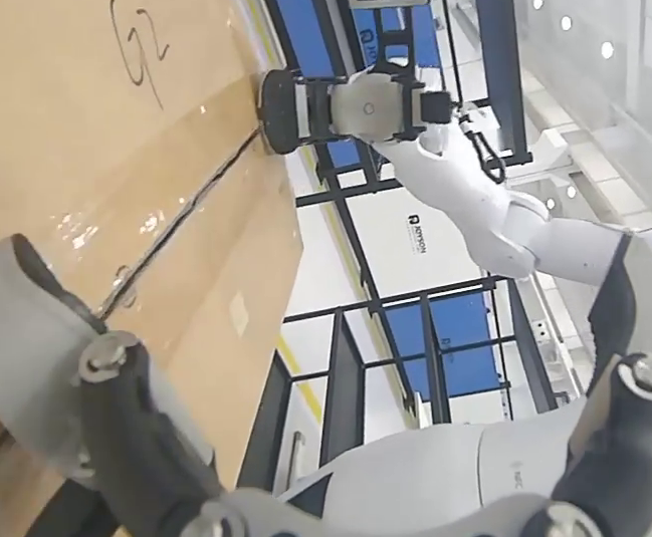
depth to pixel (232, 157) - 11.9 inches
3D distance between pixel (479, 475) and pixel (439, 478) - 1.7 inches
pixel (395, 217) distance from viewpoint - 153.6 inches
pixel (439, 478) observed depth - 20.1 inches
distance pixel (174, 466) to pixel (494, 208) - 23.5 inches
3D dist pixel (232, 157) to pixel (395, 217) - 144.5 inches
